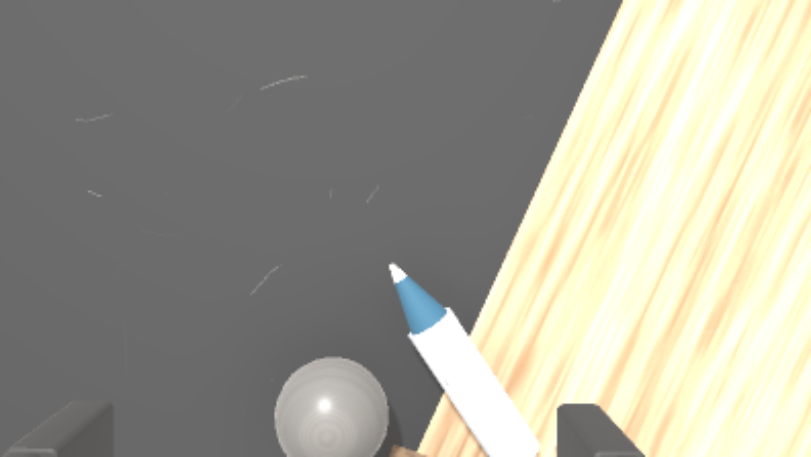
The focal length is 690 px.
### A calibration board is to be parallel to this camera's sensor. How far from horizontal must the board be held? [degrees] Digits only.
6

